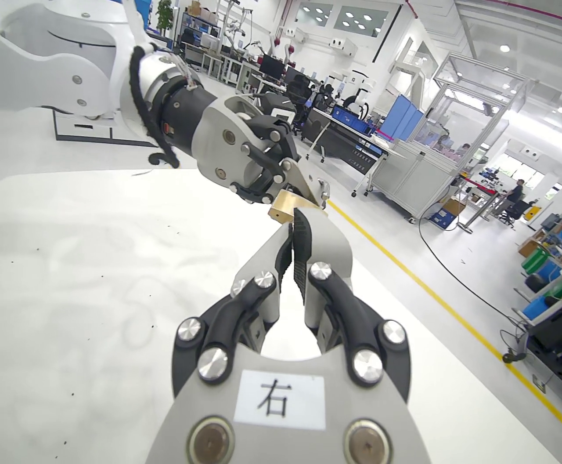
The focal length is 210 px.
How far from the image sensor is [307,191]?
173 mm

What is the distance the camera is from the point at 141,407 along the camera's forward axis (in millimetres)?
189

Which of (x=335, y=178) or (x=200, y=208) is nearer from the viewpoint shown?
(x=200, y=208)

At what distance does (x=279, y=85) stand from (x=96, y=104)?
556.2 cm

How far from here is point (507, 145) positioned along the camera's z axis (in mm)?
4529

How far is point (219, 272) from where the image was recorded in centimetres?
34.7

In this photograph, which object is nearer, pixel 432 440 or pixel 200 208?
pixel 432 440

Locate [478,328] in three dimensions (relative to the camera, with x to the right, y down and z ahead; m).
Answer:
(1.570, 0.863, 1.622)

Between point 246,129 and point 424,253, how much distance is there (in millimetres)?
2715

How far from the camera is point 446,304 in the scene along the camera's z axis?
1730mm

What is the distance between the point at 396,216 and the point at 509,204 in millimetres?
3904

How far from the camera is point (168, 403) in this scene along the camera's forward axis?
19.9 centimetres

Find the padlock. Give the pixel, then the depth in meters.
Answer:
(285,204), 0.158 meters

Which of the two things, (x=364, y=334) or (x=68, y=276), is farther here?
(x=68, y=276)

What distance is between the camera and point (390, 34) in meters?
4.568

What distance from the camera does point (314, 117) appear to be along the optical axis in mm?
4010

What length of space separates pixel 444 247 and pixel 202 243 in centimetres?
312.7

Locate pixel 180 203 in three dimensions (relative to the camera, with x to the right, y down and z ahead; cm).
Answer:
(-22.5, -4.0, 44.2)
